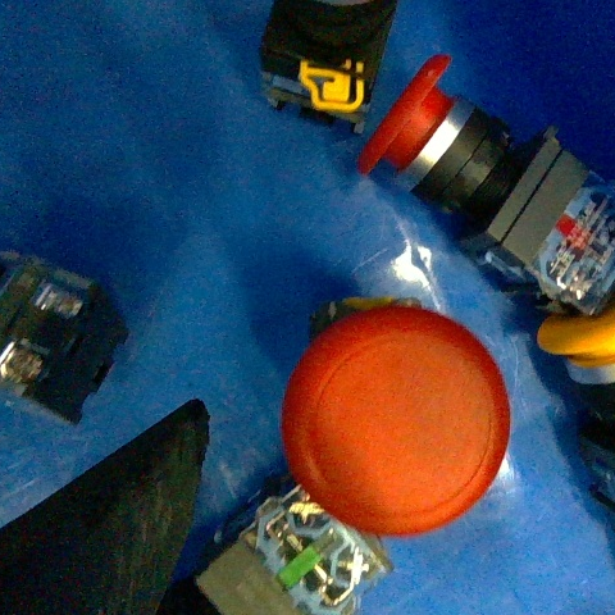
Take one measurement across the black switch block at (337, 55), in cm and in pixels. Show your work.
True span: about 2.8 cm
Edge pixels: (262, 35), (380, 67)
Apparent span = sqrt((380 - 262)^2 + (67 - 35)^2) = 122 px
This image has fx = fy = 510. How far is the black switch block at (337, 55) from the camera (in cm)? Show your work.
Distance = focal length * true span / apparent span = 510 * 2.8 / 122 = 11.7 cm
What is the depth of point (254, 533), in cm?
12.4
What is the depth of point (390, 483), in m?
0.078
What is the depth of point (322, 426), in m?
0.078
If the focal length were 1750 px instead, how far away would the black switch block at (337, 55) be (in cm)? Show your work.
Distance = focal length * true span / apparent span = 1750 * 2.8 / 122 = 40.2 cm
